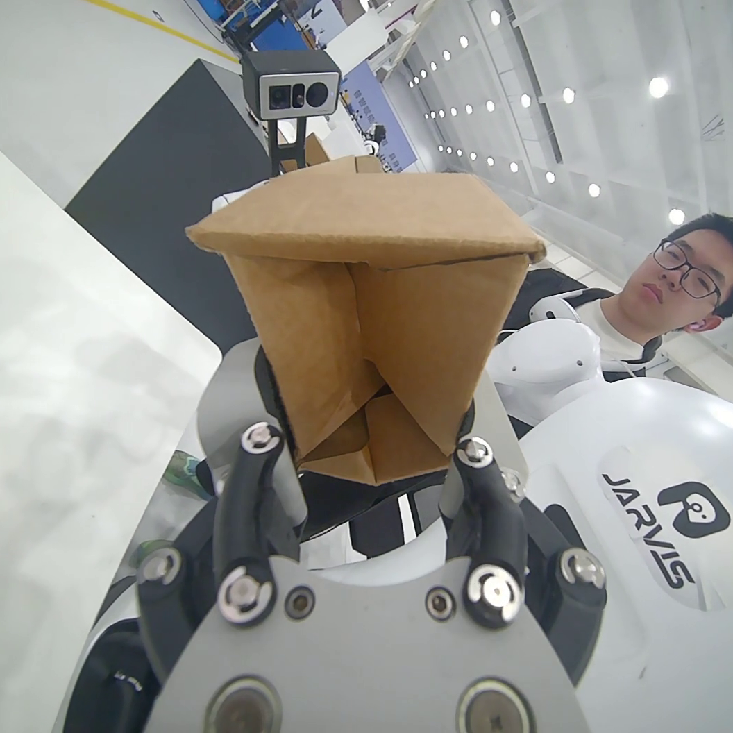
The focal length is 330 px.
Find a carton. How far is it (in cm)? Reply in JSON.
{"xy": [439, 243], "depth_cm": 6.9}
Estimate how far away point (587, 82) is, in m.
4.271
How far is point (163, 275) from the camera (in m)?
1.130
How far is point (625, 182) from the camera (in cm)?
470.1
